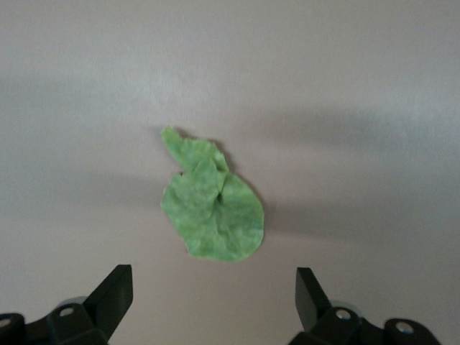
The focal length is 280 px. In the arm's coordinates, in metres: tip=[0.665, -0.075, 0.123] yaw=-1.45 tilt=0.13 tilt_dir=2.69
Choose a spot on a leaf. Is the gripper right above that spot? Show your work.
Leaf: at (211, 208)
Spot straight below the gripper: (230, 213)
Error right in the picture ≈ -0.019 m
Error up in the picture ≈ 0.005 m
Picture right, in the arm's axes = (cos(yaw), sin(yaw)) = (cos(-1.45), sin(-1.45)) = (0.121, -0.993)
Picture up, in the arm's axes = (-sin(yaw), cos(yaw)) = (0.993, 0.121)
Move = error right · picture right + error up · picture up = -0.019 · (0.121, -0.993) + 0.005 · (0.993, 0.121) = (0.003, 0.019) m
Goal = tip + move = (0.665, -0.075) + (0.003, 0.019) = (0.668, -0.056) m
Distance to move = √(0.003² + 0.019²) = 0.019 m
Lined up (within 0.02 m)? 0.019 < 0.02, so yes
